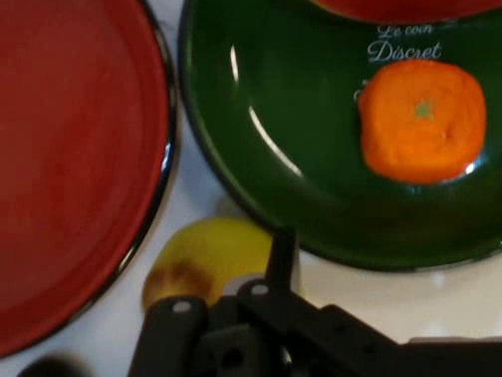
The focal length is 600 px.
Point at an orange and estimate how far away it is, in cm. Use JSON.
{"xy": [422, 121], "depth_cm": 27.5}
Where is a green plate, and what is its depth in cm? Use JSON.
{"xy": [259, 79], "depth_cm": 33.2}
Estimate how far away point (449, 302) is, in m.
0.31
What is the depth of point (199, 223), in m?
0.29
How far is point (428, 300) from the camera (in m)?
0.31
